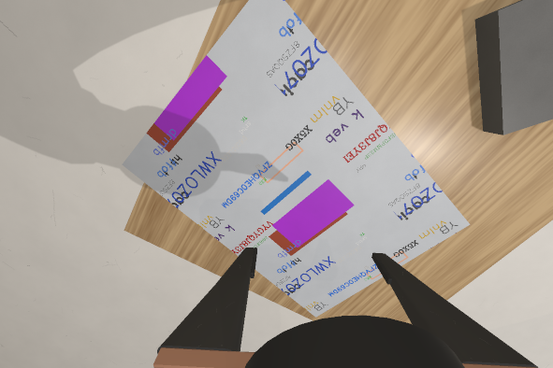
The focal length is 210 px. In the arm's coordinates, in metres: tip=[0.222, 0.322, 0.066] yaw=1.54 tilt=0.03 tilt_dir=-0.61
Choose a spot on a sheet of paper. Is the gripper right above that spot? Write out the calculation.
Sheet of paper: pixel (291, 162)
Where the gripper would land: (302, 194)
Gap right in the picture ≈ -0.013 m
Gap up in the picture ≈ 0.036 m
Picture right, in the arm's axes = (cos(yaw), sin(yaw)) = (cos(1.54), sin(1.54)) = (0.031, 1.000)
Picture up, in the arm's axes = (-sin(yaw), cos(yaw)) = (-1.000, 0.031)
Move = gap right × picture right + gap up × picture up = -0.013 × (0.031, 1.000) + 0.036 × (-1.000, 0.031) = (-0.036, -0.012) m
Target = tip + move = (0.222, 0.322) + (-0.036, -0.012) = (0.186, 0.310) m
Length of the move = √((-0.036)² + (-0.012)²) = 0.038 m
Lined up (within 0.02 m)? 0.038 ≥ 0.02, so no
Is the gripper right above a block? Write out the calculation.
Block: pixel (518, 63)
Where the gripper would land: (302, 194)
Gap right in the picture ≈ 0.144 m
Gap up in the picture ≈ 0.124 m
Picture right, in the arm's axes = (cos(yaw), sin(yaw)) = (cos(1.54), sin(1.54)) = (0.031, 1.000)
Picture up, in the arm's axes = (-sin(yaw), cos(yaw)) = (-1.000, 0.031)
Move = gap right × picture right + gap up × picture up = 0.144 × (0.031, 1.000) + 0.124 × (-1.000, 0.031) = (-0.120, 0.148) m
Target = tip + move = (0.222, 0.322) + (-0.120, 0.148) = (0.102, 0.470) m
Length of the move = √((-0.120)² + 0.148²) = 0.191 m
Lined up (within 0.02 m)? 0.191 ≥ 0.02, so no
